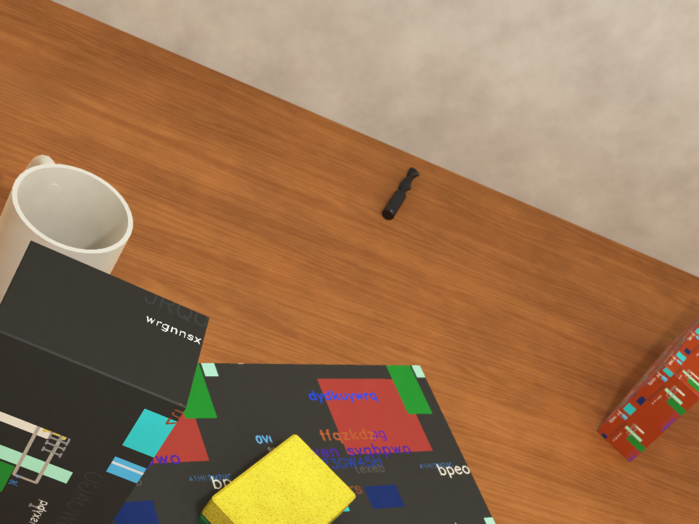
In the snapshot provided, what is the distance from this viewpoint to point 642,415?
3.014 feet

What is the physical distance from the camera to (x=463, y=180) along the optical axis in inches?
44.30

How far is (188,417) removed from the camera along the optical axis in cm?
74.4

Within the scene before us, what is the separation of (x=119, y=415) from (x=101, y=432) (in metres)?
0.017

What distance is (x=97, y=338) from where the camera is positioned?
53.0 centimetres

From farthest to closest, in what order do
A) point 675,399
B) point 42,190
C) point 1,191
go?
point 675,399, point 1,191, point 42,190

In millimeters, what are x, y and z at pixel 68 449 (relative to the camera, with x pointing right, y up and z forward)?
(-137, -91, 553)

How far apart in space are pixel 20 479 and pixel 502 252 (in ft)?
1.963

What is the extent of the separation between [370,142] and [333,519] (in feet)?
1.523

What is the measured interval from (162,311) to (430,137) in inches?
22.86

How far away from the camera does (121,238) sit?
703 mm

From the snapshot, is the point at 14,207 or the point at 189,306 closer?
the point at 14,207

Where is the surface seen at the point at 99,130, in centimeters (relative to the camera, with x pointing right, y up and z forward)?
(-19.9, 10.5, 90.4)

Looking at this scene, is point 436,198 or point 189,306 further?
point 436,198

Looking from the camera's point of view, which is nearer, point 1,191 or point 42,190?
point 42,190

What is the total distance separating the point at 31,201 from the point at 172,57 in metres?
0.346

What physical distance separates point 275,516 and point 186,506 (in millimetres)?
56

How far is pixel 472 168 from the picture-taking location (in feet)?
3.685

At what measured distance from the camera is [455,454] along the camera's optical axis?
0.843 metres

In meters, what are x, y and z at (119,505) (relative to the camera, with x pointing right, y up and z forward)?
(-0.117, -0.124, 0.577)

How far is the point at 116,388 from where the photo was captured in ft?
1.715

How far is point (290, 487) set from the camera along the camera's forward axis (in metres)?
0.710

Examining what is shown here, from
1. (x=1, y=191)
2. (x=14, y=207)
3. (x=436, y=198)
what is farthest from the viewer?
(x=436, y=198)
